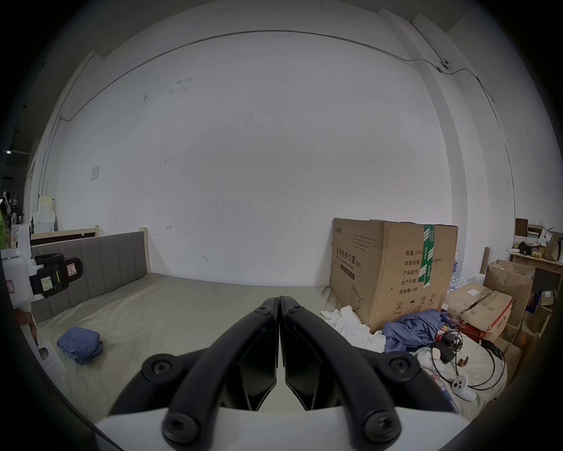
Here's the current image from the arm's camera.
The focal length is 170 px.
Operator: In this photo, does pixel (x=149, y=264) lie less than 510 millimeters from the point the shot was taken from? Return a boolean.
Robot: false
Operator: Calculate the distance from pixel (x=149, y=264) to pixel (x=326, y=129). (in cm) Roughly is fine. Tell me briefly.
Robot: The segment joining pixel (x=149, y=264) and pixel (x=326, y=129) has a length of 184 centimeters.
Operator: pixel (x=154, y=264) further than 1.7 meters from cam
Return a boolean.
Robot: false
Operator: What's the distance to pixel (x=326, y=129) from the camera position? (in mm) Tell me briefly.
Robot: In camera coordinates, pixel (x=326, y=129) has a depth of 1096 millimeters.
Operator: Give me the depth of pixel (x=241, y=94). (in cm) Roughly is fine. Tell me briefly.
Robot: The range from the camera to pixel (x=241, y=94) is 108 centimeters.
